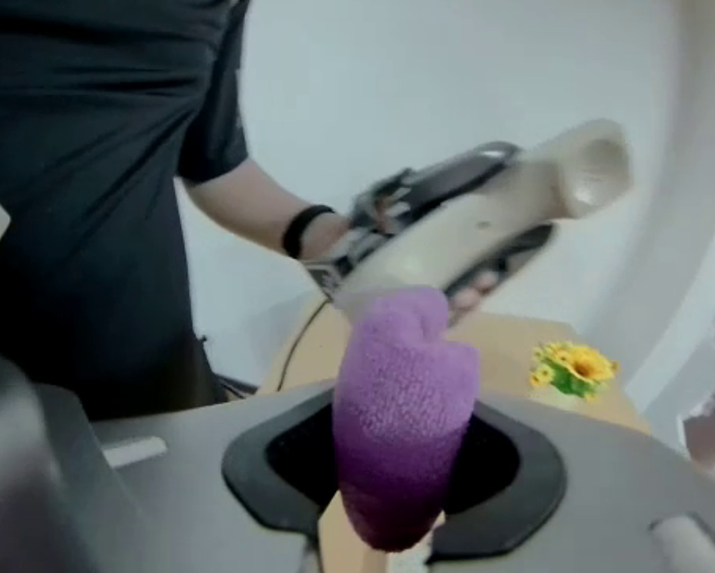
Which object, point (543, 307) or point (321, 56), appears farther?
point (543, 307)

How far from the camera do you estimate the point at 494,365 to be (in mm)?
571

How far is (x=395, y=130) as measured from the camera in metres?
0.599

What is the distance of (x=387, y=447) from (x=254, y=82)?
936mm

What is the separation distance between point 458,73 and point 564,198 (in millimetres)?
689

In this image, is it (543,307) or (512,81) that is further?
(543,307)

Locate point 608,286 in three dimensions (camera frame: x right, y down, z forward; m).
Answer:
(1.043, 0.026, 0.676)

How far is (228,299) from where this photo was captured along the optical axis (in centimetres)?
97.0

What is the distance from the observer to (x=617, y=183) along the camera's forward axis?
0.268 ft

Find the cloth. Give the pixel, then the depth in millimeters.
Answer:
(398, 412), 63 millimeters

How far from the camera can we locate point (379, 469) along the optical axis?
70 mm

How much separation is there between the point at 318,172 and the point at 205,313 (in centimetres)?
81.1

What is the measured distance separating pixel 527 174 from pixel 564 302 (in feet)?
3.221

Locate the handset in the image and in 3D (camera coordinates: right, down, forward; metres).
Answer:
(501, 209), at (0.085, -0.046, 0.122)

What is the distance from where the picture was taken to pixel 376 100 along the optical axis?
0.568m

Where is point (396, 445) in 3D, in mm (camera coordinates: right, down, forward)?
(10, 48, 65)

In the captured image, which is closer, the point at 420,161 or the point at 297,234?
the point at 297,234

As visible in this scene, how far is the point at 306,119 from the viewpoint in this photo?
62.7 cm

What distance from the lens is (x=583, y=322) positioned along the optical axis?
30.48 inches
